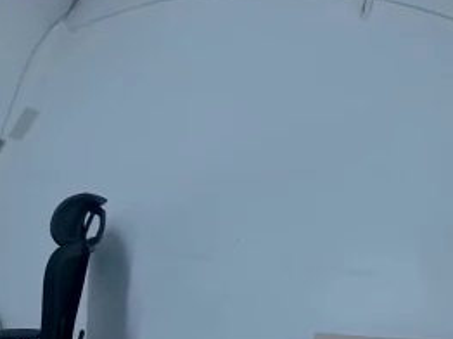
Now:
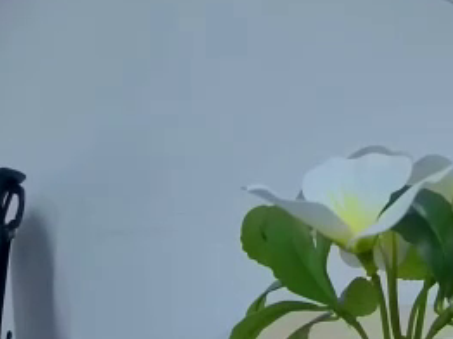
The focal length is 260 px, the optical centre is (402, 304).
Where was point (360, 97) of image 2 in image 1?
[415, 142]
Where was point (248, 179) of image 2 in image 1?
[311, 219]
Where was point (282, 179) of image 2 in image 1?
[342, 220]
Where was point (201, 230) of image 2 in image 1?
[267, 263]
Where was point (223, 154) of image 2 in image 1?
[289, 196]
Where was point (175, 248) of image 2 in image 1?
[243, 277]
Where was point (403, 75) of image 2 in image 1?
out of view
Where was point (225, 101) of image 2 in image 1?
[290, 146]
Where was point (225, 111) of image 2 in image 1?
[291, 156]
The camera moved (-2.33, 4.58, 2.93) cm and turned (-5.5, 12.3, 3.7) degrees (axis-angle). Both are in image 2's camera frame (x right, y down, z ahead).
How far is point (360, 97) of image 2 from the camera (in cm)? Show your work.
Match in image 1: (415, 142)
Lens distortion: too large to triangulate
Depth ≈ 72.4 cm
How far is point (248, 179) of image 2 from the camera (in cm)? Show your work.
Match in image 1: (311, 219)
Lens distortion: too large to triangulate
Depth ≈ 66.5 cm
